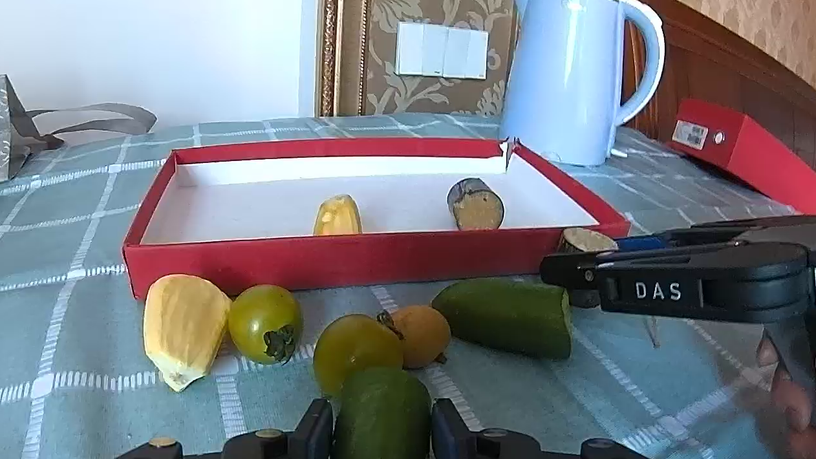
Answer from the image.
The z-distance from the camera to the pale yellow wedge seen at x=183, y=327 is 185 millimetres.
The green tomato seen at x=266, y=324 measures 32 millimetres across.
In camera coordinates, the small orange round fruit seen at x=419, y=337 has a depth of 209 millimetres.
